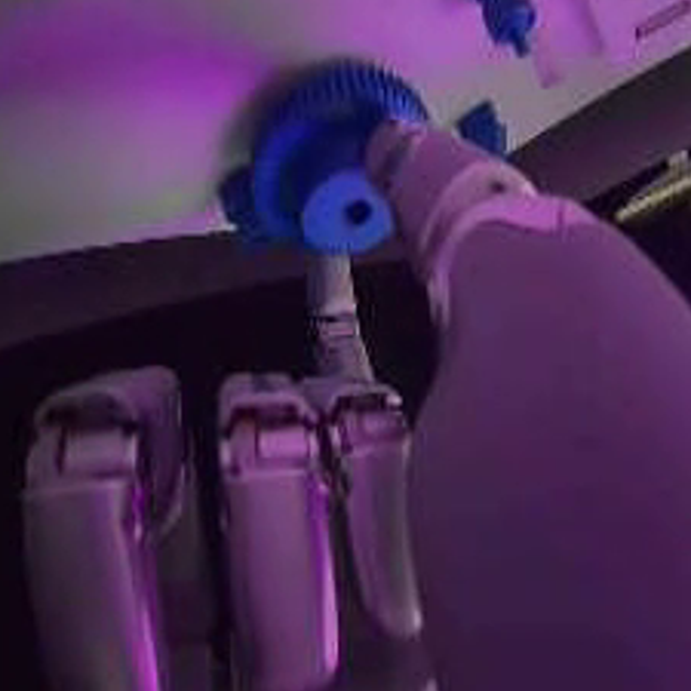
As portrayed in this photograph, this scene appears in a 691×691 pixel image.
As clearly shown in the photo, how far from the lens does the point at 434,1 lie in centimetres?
9.6

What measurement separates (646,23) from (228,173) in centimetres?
16.3

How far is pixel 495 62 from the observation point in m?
0.13

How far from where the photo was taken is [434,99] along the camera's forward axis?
0.487 ft

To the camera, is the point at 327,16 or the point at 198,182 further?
the point at 198,182

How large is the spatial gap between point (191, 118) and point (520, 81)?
131 mm

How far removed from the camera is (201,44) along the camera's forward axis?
8.5 centimetres

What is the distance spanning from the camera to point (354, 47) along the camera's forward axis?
0.11m

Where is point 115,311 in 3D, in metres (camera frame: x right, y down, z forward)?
(-0.144, -0.016, 0.242)

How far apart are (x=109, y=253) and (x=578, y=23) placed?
8.48 inches

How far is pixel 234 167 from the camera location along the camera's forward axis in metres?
0.14

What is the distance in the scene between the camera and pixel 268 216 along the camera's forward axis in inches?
5.44

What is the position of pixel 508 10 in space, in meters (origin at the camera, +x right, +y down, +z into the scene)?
(0.039, -0.070, 0.088)

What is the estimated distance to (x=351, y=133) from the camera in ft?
0.38

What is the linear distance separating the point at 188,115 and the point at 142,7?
0.04m

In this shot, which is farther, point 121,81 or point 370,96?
point 370,96

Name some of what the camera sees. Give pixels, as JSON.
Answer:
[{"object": "gear", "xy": [327, 155]}]
